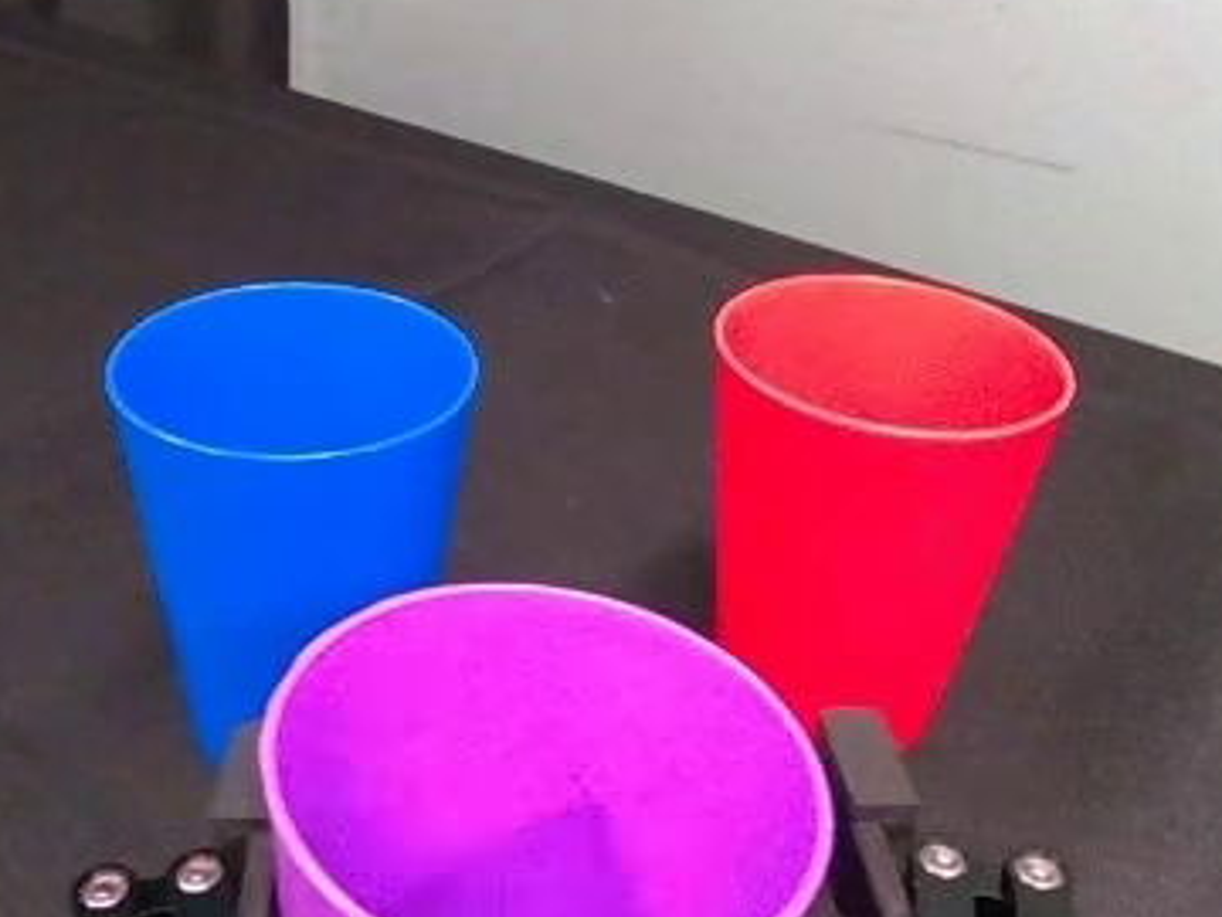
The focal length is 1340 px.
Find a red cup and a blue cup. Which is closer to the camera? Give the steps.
Red cup: at (860, 568), depth ≈ 23.3 cm
Blue cup: at (297, 416), depth ≈ 26.8 cm
Depths: 23.3 < 26.8
Closer to the camera: red cup
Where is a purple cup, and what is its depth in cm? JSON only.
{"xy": [551, 820], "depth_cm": 18.5}
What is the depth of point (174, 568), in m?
0.230
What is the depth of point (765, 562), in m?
0.245
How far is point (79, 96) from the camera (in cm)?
61.5
